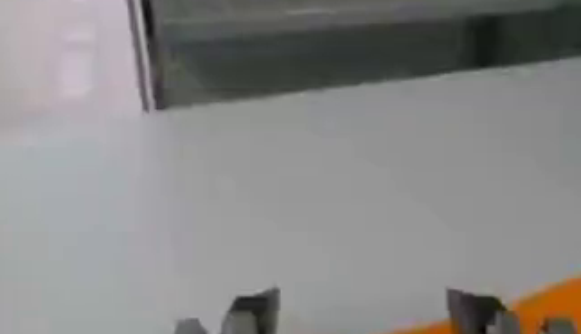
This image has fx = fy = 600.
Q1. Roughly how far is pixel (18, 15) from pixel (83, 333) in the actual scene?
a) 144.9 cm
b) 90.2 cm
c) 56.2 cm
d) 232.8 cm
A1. a

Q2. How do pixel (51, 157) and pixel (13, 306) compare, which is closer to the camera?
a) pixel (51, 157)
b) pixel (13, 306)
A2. b

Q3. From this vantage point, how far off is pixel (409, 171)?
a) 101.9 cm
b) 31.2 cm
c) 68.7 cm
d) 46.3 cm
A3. d

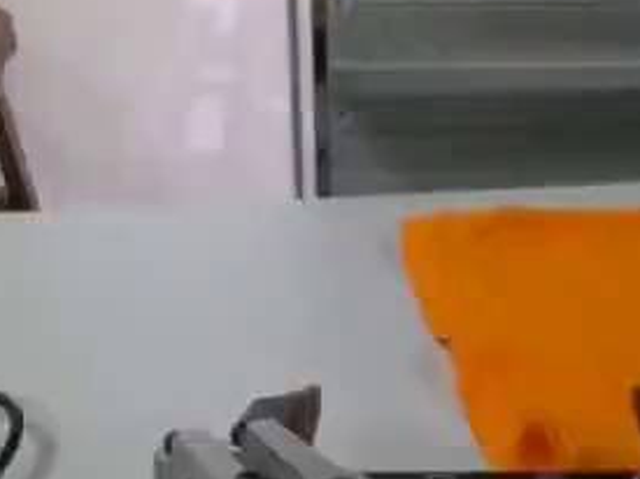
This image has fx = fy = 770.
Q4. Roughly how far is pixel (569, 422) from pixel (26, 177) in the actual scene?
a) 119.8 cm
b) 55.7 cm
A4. a

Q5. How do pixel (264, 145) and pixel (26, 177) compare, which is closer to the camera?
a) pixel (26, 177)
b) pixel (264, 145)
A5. a

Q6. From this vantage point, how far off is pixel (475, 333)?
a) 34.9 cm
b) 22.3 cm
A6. a

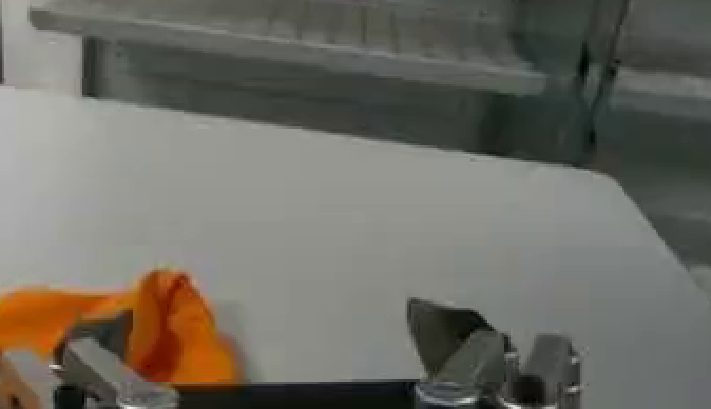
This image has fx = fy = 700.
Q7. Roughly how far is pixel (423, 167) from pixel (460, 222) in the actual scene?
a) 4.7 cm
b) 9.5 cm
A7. b

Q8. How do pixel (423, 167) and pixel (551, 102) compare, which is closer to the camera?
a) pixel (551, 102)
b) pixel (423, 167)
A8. b

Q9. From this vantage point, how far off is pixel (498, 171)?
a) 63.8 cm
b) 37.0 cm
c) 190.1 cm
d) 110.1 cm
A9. a

